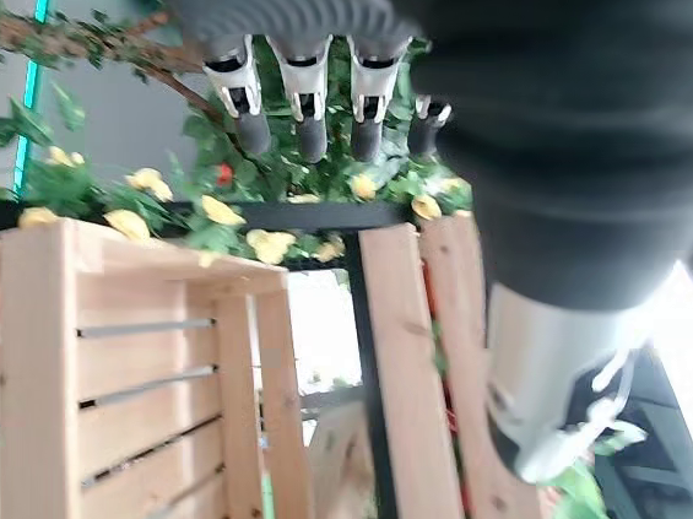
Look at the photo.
Can you estimate how far the surface at (566, 287) is from the surface at (220, 86) (mm)? 120 millimetres
I want to know how far the surface at (443, 33) is from the camera. Measure in mm. 57 millimetres
What's the camera's distance to the surface at (566, 287) (mm)? 58 millimetres
